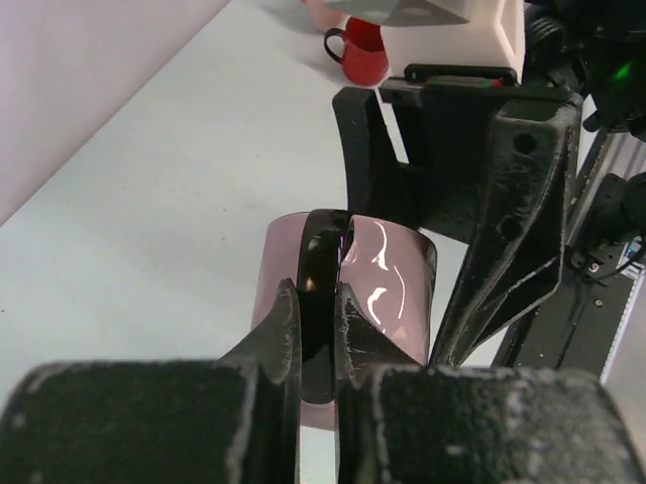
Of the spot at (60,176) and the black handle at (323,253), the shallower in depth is the black handle at (323,253).
